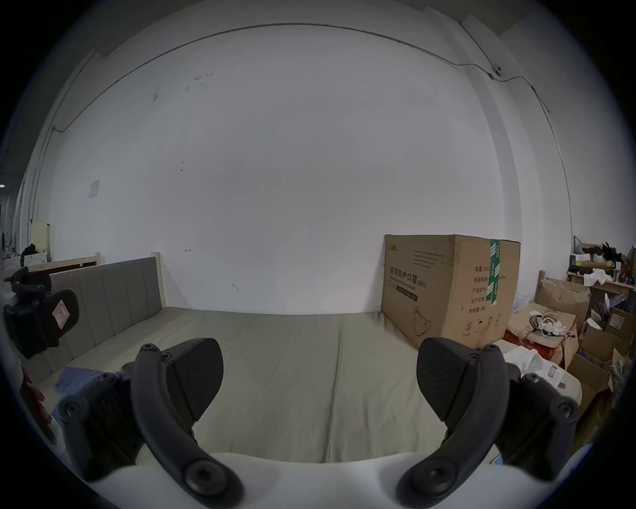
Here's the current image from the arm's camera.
The extra depth of the spot at (396,176) over the spot at (262,383) is 58.6 centimeters.
The depth of the spot at (264,298) is 109.9 centimeters.
Seen from the camera, the spot at (249,143) lies at a depth of 100.6 centimeters.
